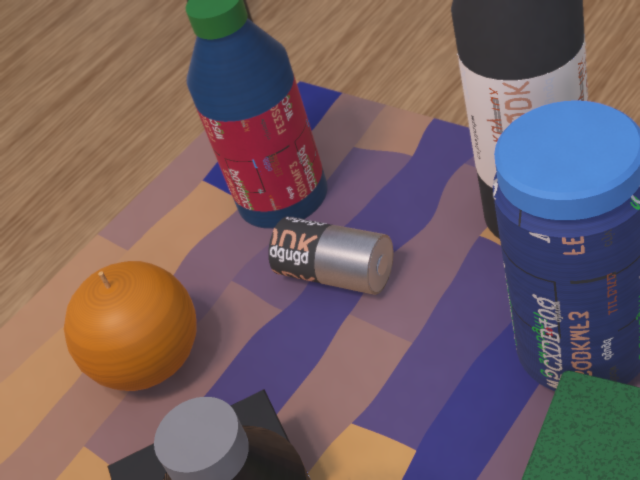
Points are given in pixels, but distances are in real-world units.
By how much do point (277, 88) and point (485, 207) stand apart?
13.0cm

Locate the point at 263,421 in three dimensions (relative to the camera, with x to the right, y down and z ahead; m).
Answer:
(-0.026, 0.083, 0.453)

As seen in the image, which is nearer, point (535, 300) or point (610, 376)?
point (535, 300)

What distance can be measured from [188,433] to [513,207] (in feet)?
0.515

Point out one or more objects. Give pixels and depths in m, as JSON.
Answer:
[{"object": "bottle", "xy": [253, 115], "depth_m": 0.532}]

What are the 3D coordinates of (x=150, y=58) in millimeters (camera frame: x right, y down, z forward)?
(-328, -352, 1916)

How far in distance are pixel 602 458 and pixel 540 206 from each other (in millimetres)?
108

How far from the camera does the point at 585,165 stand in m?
0.380

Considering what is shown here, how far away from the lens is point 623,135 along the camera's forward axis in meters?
0.386

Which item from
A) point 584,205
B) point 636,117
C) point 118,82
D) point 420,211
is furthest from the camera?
point 118,82

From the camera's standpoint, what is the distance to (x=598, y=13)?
1.687 m

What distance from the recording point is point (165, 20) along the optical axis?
6.565ft

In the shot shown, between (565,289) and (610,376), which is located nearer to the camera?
(565,289)

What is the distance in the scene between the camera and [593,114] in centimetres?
39.8

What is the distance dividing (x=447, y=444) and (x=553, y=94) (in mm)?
171

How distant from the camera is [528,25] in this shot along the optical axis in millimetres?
435

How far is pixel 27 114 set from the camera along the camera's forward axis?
6.169 ft

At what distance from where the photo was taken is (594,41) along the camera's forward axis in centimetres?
163.8
